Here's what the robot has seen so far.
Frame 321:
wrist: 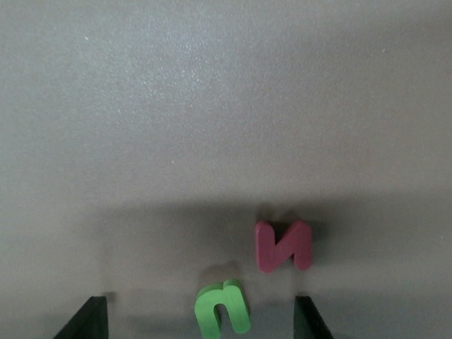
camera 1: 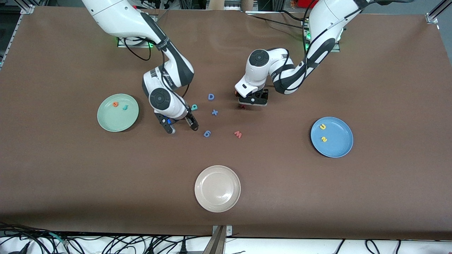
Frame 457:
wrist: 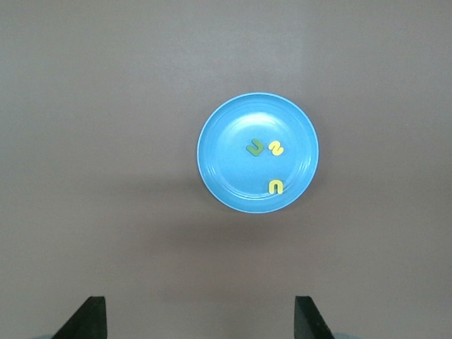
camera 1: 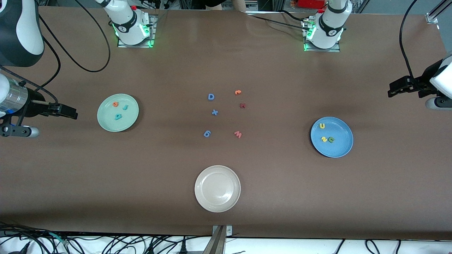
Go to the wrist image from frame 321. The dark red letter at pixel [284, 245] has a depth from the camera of one hundred forty-four millimetres.
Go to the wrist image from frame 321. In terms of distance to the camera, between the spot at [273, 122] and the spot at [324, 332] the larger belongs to the spot at [273, 122].
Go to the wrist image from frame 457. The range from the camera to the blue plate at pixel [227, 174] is five hundred forty-seven millimetres.
